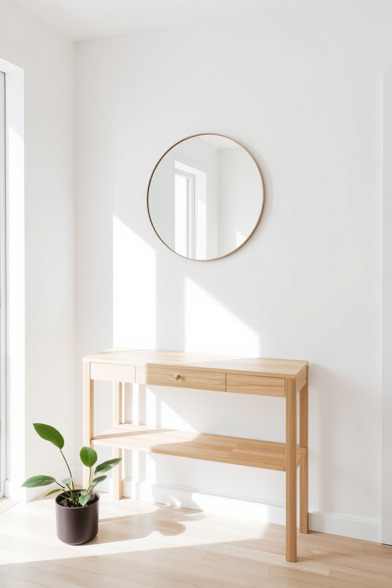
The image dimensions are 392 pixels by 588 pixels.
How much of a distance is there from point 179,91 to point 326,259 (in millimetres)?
1205

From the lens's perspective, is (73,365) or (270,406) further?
(73,365)

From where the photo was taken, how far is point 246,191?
97.8 inches

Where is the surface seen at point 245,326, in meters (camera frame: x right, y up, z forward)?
(0.26, -0.17, 2.52)

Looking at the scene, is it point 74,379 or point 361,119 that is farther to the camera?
point 74,379

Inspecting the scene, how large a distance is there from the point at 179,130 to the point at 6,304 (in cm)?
133

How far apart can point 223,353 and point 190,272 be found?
473mm

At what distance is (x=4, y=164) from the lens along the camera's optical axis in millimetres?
2588

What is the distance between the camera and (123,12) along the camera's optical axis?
98.6 inches

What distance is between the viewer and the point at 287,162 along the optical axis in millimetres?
2410

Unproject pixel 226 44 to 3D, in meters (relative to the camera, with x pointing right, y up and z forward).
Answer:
(0.16, 1.30, 2.51)

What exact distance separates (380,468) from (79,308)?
6.11 feet

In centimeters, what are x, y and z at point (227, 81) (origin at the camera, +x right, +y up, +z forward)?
(17, 111, 251)

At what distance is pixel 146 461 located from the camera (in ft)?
8.91

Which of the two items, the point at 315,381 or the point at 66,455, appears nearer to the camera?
the point at 315,381

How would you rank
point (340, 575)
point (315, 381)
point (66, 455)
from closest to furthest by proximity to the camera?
point (340, 575)
point (315, 381)
point (66, 455)

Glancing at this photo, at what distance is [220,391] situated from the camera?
2.18m

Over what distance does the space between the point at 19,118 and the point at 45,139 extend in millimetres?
183

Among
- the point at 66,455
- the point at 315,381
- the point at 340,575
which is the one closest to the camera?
the point at 340,575

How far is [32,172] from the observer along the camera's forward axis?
2.60 metres

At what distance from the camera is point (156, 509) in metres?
2.57

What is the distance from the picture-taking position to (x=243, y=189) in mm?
2490

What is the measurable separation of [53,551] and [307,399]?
1.37m
